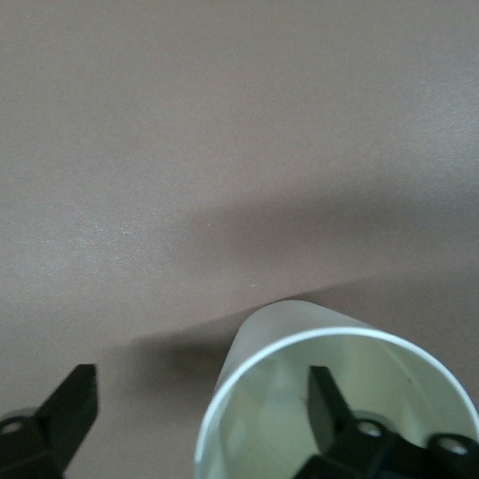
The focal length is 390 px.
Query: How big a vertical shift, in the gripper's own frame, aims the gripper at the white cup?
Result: Down 21 millimetres.
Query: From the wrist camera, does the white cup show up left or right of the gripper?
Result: Right.
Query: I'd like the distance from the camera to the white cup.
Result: 169 millimetres.
